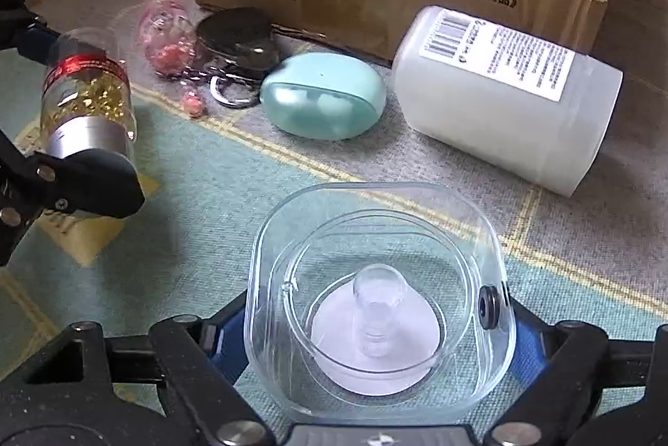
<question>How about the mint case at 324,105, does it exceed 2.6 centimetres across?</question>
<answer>yes</answer>
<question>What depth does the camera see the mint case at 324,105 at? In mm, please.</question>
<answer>204 millimetres</answer>
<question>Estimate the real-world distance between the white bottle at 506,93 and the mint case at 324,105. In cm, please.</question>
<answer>8.3 centimetres</answer>
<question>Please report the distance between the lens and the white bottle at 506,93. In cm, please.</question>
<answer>15.8 centimetres</answer>
